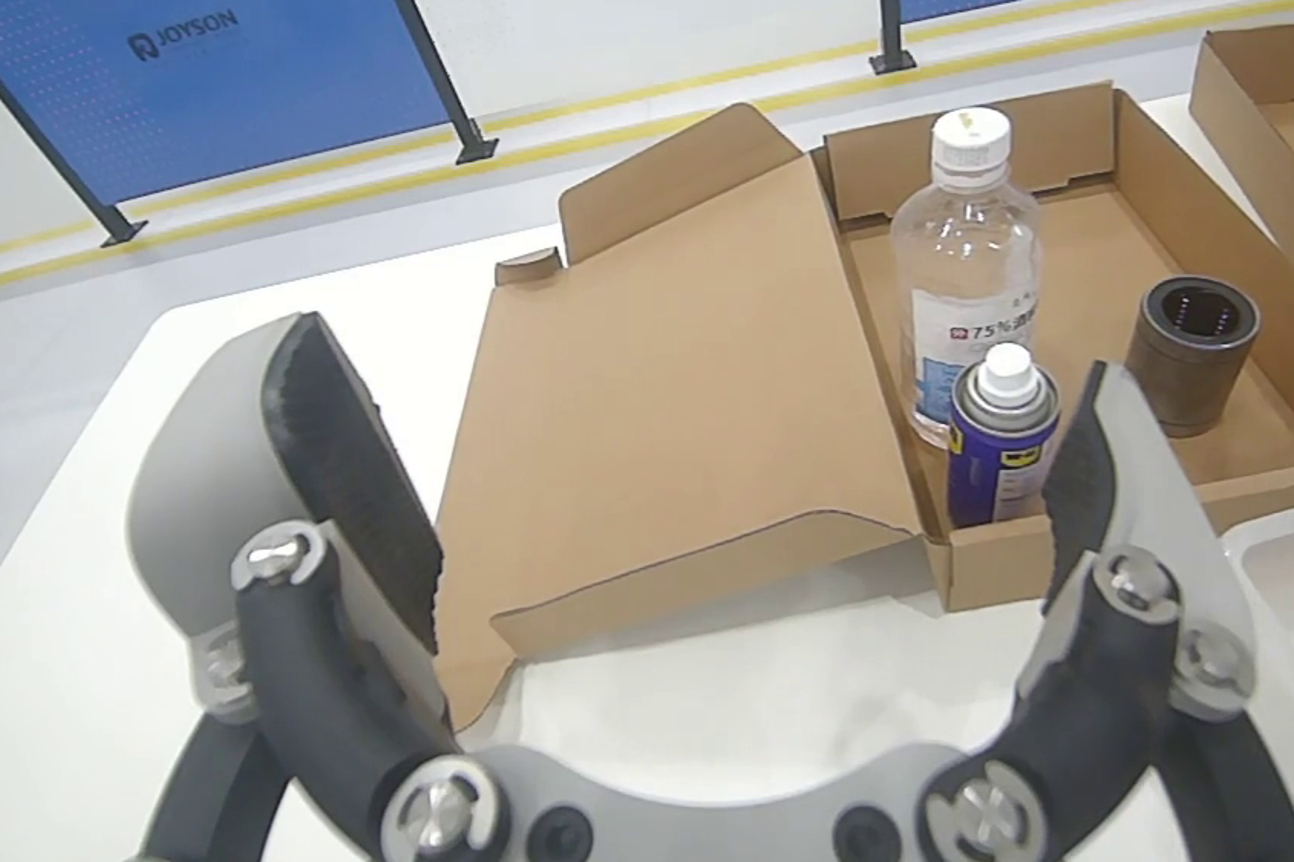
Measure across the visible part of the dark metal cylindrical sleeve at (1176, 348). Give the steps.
True size ≈ 5.0 cm
Edge pixels: (1134, 330), (1237, 376)
Apparent size = sqrt((1237 - 1134)^2 + (376 - 330)^2) = 113 px
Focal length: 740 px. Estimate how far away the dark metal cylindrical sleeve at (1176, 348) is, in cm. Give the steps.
Distance from the camera = focal length * true size / apparent size = 740 * 5.0 / 113 = 32.7 cm
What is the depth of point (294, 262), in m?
2.211
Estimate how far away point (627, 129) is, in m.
2.377
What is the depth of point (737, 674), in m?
0.339
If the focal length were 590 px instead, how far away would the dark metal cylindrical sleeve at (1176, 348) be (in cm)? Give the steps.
Distance from the camera = focal length * true size / apparent size = 590 * 5.0 / 113 = 26.1 cm
